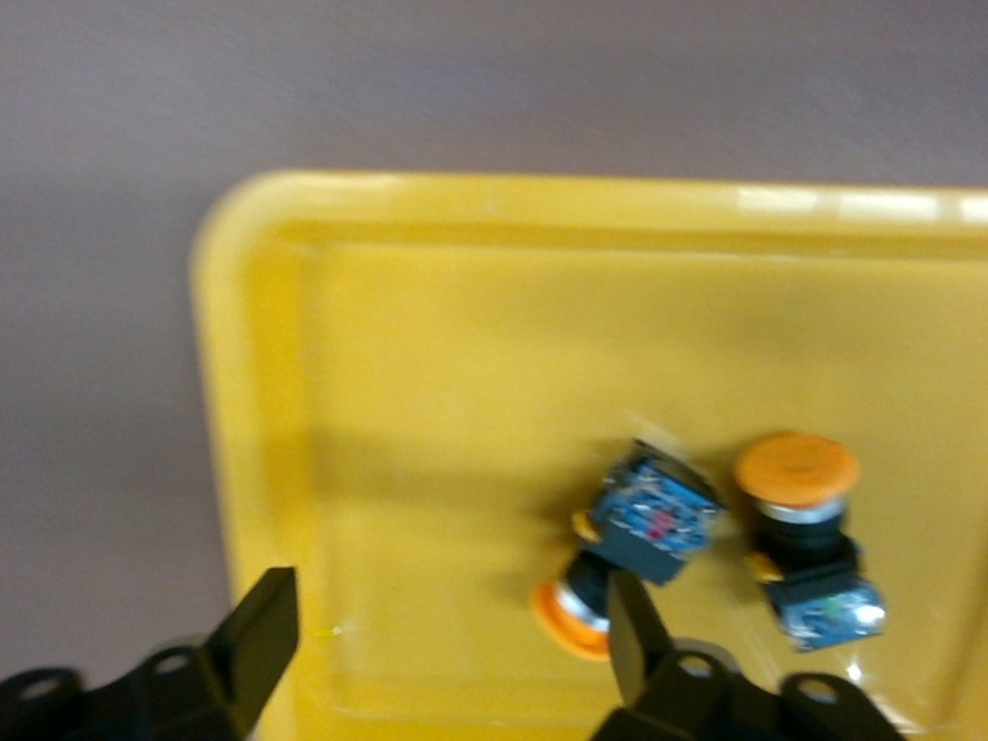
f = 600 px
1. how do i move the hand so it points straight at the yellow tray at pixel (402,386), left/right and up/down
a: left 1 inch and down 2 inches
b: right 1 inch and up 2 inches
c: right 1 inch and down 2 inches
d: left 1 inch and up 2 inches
d
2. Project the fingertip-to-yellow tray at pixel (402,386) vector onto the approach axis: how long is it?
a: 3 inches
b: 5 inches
a
